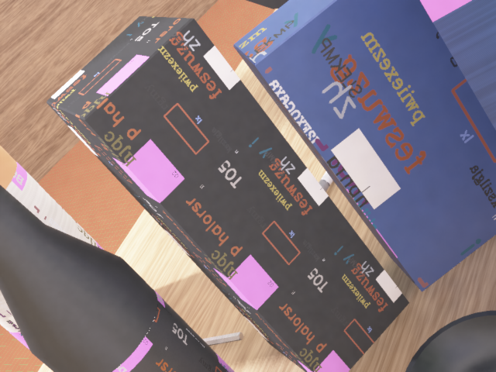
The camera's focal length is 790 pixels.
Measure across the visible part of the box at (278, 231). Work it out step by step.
Actual size ≈ 21.6 cm
Edge pixels: (107, 46), (377, 339)
Apparent size = √((377 - 107)² + (339 - 46)²) = 398 px
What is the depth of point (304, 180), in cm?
39.7
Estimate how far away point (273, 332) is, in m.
0.425
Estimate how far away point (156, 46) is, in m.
0.352
